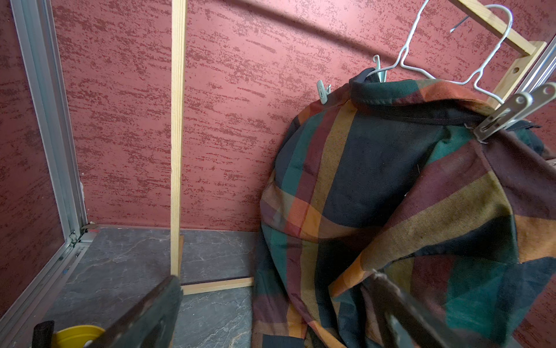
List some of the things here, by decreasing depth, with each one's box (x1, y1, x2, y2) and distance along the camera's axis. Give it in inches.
1. white wire hanger: [367, 0, 513, 104], 18.5 in
2. plaid shirt: [252, 69, 556, 348], 9.4 in

